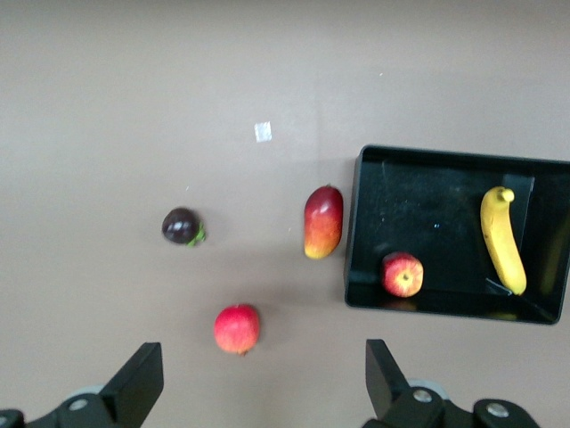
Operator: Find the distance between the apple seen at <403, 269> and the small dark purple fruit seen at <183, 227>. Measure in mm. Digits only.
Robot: 353
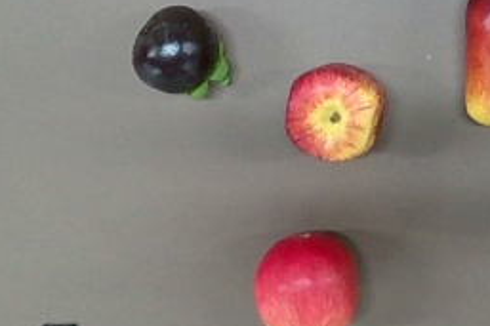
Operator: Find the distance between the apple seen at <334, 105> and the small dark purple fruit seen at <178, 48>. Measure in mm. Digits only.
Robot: 113
